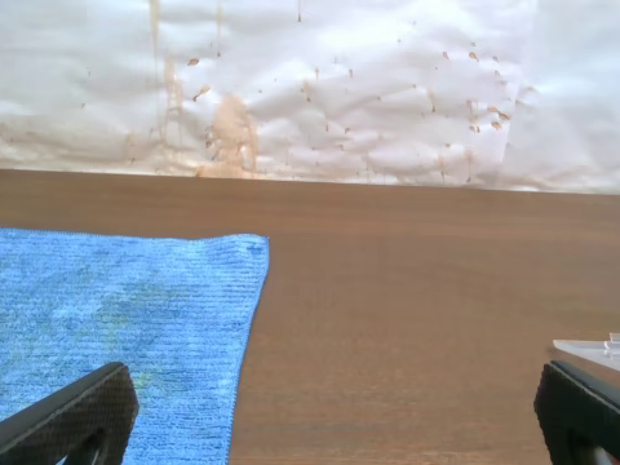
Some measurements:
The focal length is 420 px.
(1) Report the distance the blue cloth seen at (60, 302) lies ahead of the fingertips along the gripper's heading. (Unit: cm) No need to be exact.
Solution: Approx. 21 cm.
(2) What is the lateral distance, with direction, from the gripper tips to the blue cloth seen at (60, 302)? (Unit: cm) No need to be exact.
Solution: 24 cm to the left.
